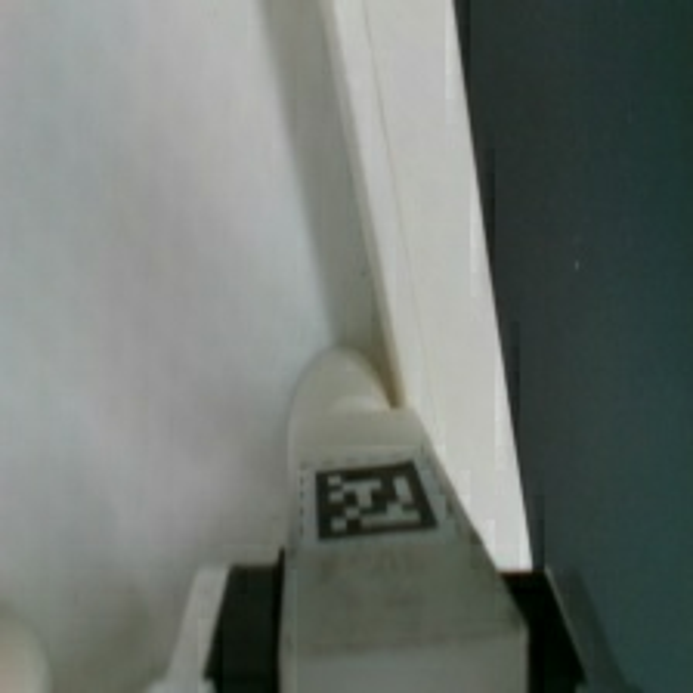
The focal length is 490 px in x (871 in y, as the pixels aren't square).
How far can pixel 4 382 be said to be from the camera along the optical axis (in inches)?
5.40

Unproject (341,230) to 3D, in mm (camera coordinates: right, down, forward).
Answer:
(-3, -19, 147)

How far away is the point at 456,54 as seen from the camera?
4.69 inches

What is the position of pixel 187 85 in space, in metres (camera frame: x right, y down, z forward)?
(-0.045, -0.039, 0.133)

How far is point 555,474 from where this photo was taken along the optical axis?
0.181m

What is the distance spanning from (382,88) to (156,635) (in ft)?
0.391

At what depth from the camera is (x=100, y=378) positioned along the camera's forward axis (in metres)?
0.142

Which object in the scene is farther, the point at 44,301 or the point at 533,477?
the point at 533,477

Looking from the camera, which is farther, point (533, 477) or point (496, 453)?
point (533, 477)

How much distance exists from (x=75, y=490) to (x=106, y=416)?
1.6 centimetres

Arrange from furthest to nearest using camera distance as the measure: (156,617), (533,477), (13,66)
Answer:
(533,477) → (156,617) → (13,66)

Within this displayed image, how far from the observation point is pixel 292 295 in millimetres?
148

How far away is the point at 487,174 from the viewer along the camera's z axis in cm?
15.8

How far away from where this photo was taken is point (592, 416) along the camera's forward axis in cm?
18.0

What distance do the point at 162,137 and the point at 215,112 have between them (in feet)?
0.048

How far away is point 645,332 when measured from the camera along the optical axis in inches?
7.02

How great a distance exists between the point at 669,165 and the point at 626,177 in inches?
0.66

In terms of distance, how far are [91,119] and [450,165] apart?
0.095 meters

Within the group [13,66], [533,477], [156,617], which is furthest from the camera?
[533,477]

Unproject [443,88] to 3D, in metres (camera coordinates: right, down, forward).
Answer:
(0.023, -0.035, 0.120)

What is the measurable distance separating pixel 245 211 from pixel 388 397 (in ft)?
0.172

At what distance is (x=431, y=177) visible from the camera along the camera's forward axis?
123 mm

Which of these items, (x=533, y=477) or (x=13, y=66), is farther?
(x=533, y=477)
